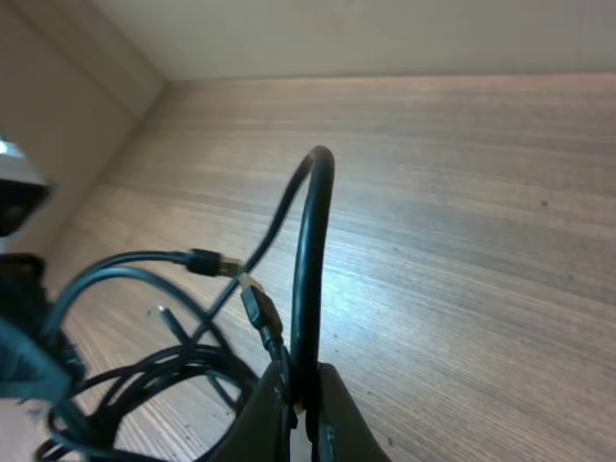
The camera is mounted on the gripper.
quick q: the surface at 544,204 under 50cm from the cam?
Yes
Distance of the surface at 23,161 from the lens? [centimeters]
22.7
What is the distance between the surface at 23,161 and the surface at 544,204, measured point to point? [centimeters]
40.0
